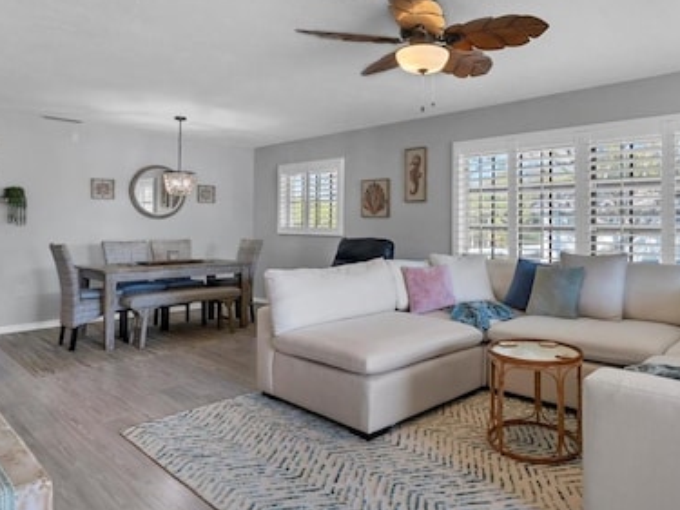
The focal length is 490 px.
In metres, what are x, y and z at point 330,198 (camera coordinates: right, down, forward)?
(-0.07, -0.79, 6.95)

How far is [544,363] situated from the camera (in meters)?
2.40

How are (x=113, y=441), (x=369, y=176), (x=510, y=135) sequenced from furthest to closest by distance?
(x=369, y=176) > (x=510, y=135) > (x=113, y=441)

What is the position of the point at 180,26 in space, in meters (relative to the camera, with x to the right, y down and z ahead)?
(-0.98, -1.46, 3.34)

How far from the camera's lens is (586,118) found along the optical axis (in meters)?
4.16

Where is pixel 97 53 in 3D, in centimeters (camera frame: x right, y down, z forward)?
(-174, -149, 398)

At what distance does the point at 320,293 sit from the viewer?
3538mm

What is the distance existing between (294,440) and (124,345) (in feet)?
9.98

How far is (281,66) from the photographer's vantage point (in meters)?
4.02

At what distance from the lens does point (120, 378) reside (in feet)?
13.9

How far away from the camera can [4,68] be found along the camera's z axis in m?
4.49

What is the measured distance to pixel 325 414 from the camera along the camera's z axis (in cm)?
309

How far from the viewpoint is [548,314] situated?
12.0ft

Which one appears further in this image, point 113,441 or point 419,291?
point 419,291

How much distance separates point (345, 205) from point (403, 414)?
4.10m

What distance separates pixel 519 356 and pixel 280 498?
135 cm

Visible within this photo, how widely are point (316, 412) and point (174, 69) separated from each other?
296cm

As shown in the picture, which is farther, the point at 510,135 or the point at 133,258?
the point at 133,258

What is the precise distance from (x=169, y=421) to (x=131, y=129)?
4837 millimetres

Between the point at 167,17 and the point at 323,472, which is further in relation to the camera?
the point at 167,17

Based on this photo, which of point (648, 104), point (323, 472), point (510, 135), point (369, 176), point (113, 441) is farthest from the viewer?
point (369, 176)

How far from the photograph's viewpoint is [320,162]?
23.1 ft

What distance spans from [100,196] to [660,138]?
6.44m
